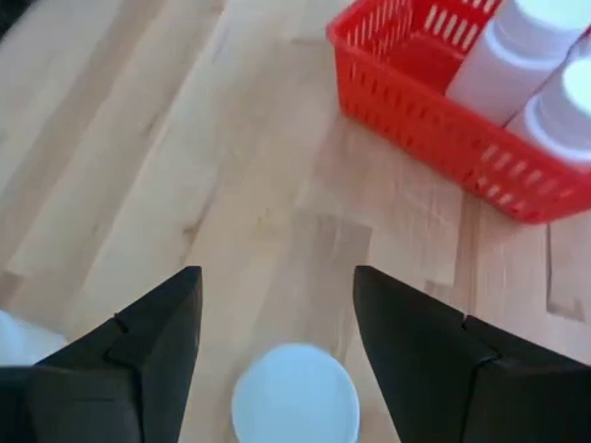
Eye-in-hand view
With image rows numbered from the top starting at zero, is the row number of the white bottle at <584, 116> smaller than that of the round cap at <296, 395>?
yes
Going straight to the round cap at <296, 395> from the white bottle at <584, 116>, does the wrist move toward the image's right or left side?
left
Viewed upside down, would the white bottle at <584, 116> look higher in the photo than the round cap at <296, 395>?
no
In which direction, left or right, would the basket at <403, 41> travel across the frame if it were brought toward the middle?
left
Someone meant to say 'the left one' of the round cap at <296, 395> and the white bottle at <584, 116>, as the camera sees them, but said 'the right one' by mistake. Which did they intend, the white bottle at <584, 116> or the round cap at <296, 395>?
the round cap
